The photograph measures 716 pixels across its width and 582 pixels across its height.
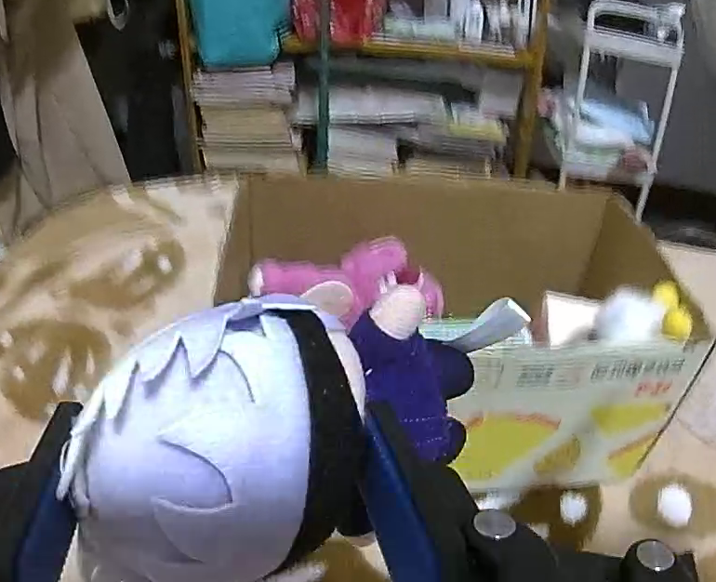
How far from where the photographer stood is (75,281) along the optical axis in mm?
430

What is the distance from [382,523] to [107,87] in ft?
3.682

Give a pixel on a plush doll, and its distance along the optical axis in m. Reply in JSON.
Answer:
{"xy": [205, 460], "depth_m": 0.089}

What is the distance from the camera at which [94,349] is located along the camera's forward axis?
36.7 centimetres

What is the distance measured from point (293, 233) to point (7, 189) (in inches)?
34.07

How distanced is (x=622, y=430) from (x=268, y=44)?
2.991 feet

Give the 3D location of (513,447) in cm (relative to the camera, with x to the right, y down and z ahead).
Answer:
(7.9, 7.6, 27.0)

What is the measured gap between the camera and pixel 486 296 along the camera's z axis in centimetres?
38.8

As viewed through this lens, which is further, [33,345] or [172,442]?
[33,345]

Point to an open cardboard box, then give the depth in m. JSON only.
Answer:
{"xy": [587, 404], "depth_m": 0.254}

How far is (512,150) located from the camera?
3.776 feet

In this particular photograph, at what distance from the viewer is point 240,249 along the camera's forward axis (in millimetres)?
310

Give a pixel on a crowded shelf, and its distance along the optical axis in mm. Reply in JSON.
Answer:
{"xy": [364, 13], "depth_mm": 955}

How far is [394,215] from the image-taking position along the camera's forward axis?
347 millimetres

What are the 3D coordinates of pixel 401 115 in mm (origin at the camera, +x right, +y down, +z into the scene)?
(94, -340, 1095)

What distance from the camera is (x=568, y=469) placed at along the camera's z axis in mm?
290

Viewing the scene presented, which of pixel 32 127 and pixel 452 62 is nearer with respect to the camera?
pixel 32 127

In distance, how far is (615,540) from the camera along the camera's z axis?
282 millimetres

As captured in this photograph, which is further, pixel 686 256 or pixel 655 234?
pixel 655 234

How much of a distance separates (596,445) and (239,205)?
0.235m
